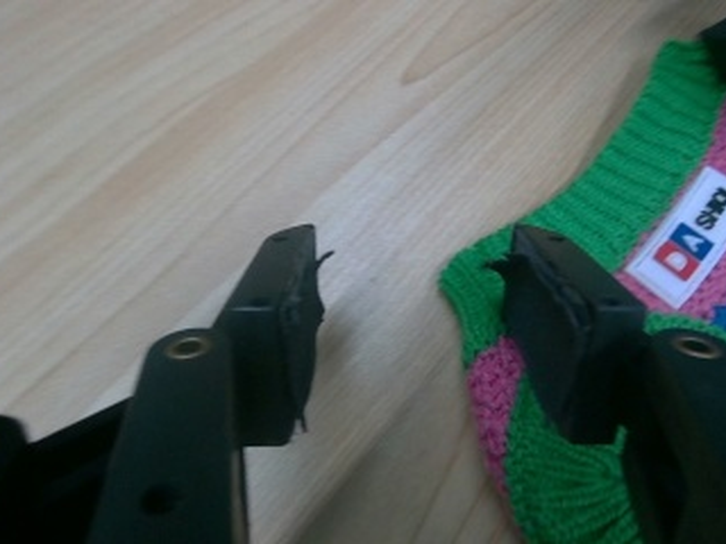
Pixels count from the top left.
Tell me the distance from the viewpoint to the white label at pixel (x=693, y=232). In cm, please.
The camera is 11.5 centimeters from the white label at pixel (x=693, y=232).

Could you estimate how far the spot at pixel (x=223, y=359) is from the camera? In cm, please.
The depth is 6.8 centimeters.

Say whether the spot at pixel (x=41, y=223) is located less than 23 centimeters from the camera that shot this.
Yes.

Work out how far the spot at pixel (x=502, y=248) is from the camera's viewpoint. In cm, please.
Approximately 11.9 centimeters.

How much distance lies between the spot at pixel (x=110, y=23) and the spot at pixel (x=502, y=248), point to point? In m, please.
~0.146 meters

